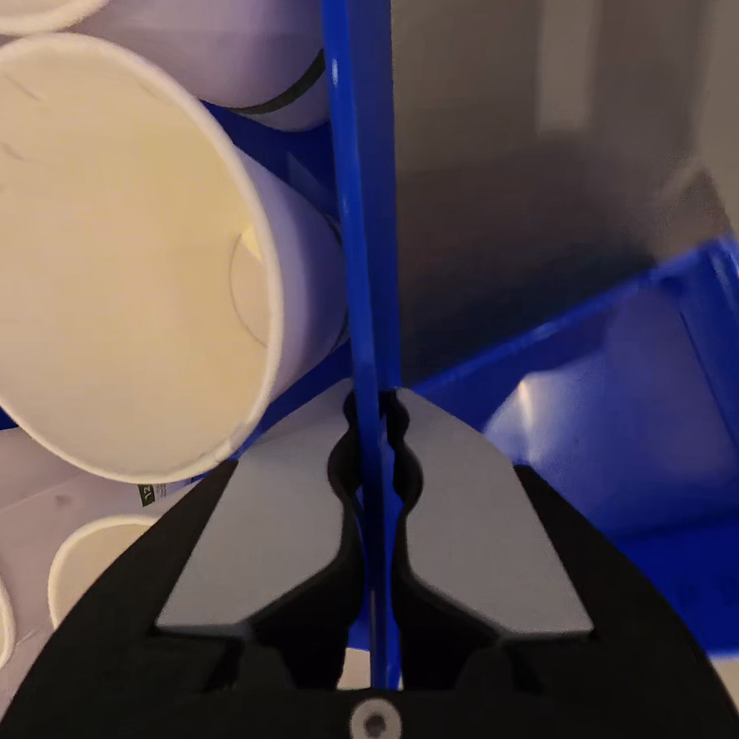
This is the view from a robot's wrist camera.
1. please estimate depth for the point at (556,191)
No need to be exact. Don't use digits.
Twenty-nine centimetres
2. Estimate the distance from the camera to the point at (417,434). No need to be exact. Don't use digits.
Ten centimetres
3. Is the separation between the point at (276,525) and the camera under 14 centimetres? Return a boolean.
True
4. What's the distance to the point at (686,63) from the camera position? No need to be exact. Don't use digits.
Twenty-six centimetres
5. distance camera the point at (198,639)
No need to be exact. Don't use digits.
Six centimetres
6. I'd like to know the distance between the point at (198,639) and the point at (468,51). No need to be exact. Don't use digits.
Thirty-four centimetres
